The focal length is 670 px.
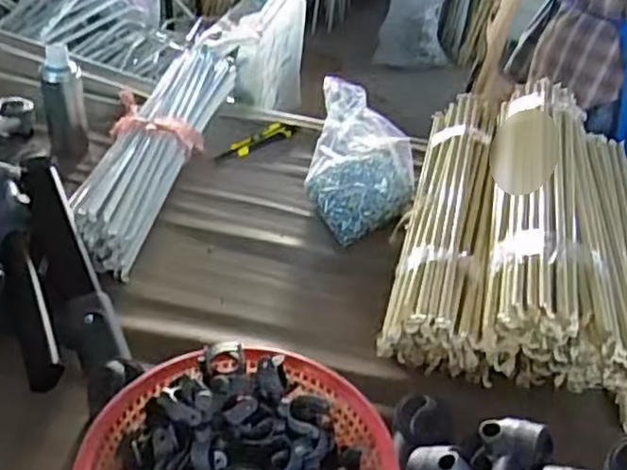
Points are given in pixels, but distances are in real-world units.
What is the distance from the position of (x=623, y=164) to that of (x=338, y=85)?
0.586 metres

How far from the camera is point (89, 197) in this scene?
0.966 metres

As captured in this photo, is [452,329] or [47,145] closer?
[452,329]

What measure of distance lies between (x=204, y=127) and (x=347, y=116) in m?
0.294

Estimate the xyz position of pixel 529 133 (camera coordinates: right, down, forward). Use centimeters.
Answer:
(36.1, -17.0, 110.5)

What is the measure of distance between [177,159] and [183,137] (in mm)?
51

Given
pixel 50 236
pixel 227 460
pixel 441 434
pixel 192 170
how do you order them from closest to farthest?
1. pixel 227 460
2. pixel 441 434
3. pixel 50 236
4. pixel 192 170

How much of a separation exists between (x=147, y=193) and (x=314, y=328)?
1.143ft

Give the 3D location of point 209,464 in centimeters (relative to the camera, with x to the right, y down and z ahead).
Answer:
(-10.4, 22.9, 66.7)

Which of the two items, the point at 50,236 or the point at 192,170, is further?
the point at 192,170

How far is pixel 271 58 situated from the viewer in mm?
1673

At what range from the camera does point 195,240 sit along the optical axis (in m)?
1.051

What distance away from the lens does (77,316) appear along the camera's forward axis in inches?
31.89

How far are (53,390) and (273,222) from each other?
1.526ft

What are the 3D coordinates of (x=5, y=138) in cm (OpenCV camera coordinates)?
(-52.5, -16.5, 115.2)

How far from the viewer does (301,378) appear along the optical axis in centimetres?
75.5

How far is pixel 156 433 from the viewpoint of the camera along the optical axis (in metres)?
0.673

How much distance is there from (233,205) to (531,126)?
52.2 centimetres

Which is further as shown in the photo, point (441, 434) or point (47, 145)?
point (47, 145)

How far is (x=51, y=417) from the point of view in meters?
0.751

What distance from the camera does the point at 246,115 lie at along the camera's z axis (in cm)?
134.4

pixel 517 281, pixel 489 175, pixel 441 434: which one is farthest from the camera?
pixel 489 175

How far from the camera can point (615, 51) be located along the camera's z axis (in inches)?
52.59
